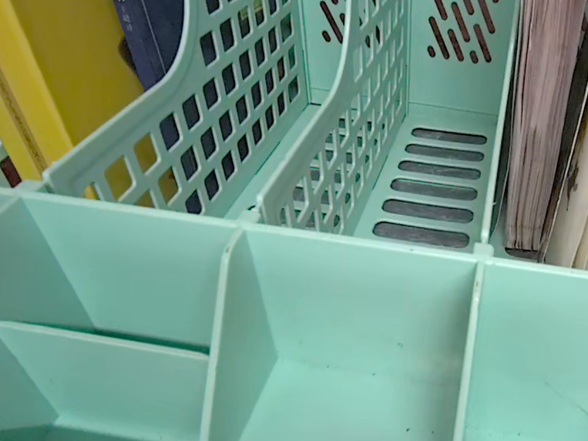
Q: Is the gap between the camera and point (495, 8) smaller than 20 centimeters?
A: no
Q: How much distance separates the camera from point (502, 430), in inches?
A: 7.5 inches, roughly.
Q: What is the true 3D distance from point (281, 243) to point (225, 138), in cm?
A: It's about 16.9 centimeters.
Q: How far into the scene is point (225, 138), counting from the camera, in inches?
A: 13.2 inches or so.
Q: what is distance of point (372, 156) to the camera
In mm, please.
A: Point (372, 156) sits about 335 millimeters away.
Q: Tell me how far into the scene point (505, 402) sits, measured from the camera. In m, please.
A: 0.182 meters or so.
